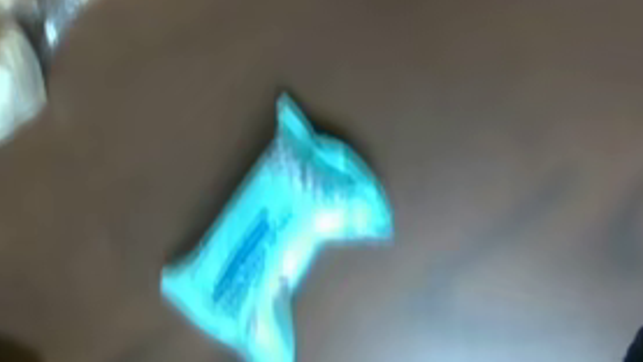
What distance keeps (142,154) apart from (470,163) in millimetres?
177

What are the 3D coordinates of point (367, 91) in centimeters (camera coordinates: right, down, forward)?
(2.3, -4.8, 41.4)

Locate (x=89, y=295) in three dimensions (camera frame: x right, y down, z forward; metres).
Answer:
(-0.136, 0.068, 0.433)

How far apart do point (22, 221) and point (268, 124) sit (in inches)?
6.34

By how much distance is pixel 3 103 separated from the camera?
0.397 meters

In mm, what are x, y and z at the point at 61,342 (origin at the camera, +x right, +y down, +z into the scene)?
(-153, 96, 435)

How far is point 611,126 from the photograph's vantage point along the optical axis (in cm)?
40.4

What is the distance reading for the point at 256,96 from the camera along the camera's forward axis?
42.0 cm

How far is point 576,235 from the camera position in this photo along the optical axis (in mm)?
407

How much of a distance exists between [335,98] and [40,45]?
17.7 cm

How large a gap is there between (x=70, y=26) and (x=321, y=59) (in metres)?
0.151

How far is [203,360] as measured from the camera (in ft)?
1.400

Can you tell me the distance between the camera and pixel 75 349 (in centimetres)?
43.4

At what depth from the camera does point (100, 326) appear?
43.2 cm

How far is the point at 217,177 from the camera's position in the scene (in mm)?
423

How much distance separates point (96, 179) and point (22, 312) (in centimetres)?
9.3

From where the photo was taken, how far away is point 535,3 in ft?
1.329

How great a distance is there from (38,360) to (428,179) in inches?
9.77
